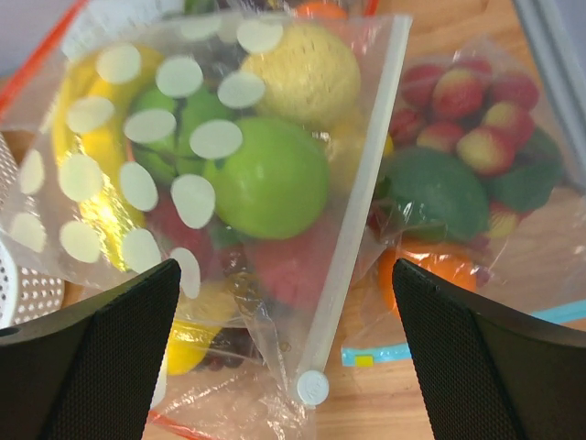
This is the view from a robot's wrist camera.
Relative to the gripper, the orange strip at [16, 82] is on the left.
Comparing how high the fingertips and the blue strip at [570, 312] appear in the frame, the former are higher.
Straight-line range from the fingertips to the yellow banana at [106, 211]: 5 inches.
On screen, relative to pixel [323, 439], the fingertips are higher.
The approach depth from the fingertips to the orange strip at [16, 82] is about 9 inches.
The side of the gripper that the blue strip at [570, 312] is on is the right.
